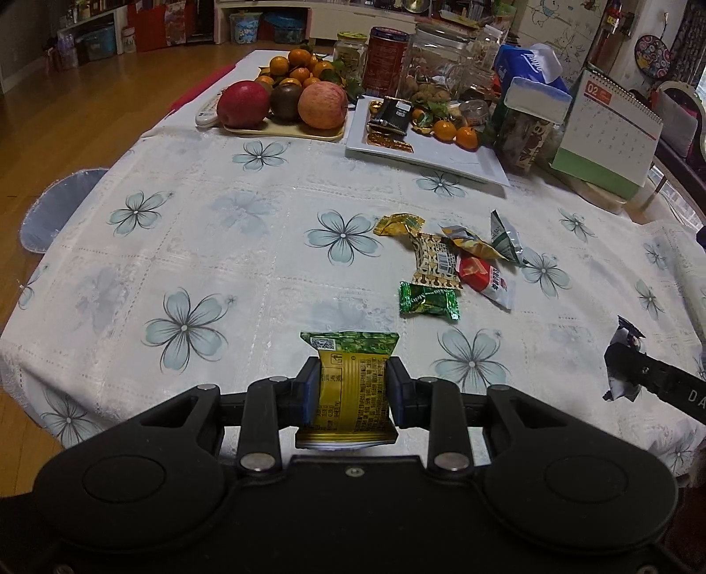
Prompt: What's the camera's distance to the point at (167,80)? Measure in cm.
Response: 130.2 cm

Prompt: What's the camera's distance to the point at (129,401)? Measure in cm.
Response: 20.6 cm

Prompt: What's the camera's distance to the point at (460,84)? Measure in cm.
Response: 57.0 cm

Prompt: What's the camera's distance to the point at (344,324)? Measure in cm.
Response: 28.4 cm

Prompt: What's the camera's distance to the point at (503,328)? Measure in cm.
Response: 30.7 cm

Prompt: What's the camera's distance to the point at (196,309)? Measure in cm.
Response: 26.7 cm

